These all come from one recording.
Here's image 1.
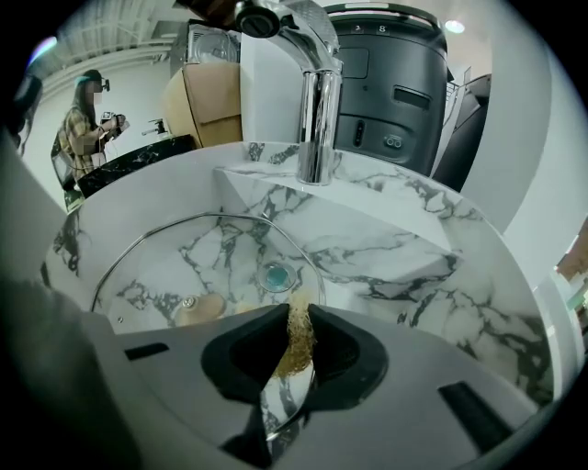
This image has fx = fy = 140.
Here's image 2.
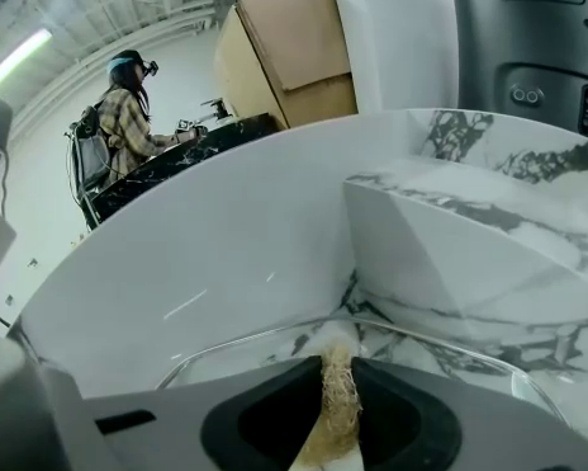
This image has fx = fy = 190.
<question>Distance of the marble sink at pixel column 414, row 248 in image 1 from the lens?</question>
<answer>10.9 centimeters</answer>
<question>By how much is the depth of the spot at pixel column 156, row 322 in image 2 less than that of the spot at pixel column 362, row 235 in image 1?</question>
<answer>3.3 centimeters</answer>
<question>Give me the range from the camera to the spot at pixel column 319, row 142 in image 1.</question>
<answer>13.8 centimeters</answer>
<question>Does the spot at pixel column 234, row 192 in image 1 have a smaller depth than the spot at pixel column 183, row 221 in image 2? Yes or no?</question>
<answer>no</answer>
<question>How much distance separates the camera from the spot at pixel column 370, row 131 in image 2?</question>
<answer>12.4 centimeters</answer>
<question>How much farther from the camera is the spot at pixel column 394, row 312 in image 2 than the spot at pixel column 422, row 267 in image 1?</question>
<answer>3.3 centimeters</answer>
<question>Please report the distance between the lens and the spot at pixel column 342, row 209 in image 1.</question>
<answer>13.5 centimeters</answer>
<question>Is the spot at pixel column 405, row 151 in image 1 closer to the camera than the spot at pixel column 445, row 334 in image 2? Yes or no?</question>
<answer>no</answer>
